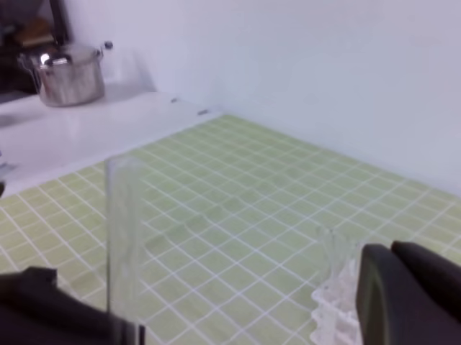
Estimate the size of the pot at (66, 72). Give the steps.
True span ≈ 18.9 cm
Opposite edges: (35, 81), (100, 70)
Span in pixels = √((100 - 35)² + (81 - 70)²) = 66 px
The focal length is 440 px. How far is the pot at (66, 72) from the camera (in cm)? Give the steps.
Depth = focal length · true span / span in pixels = 440 · 18.9 / 66 = 126.0 cm
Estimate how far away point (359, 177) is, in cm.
82.0
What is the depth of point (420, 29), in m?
0.703
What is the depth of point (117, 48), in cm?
148.6
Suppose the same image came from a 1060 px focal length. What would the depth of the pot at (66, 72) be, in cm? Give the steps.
Depth = focal length · true span / span in pixels = 1060 · 18.9 / 66 = 303.5 cm
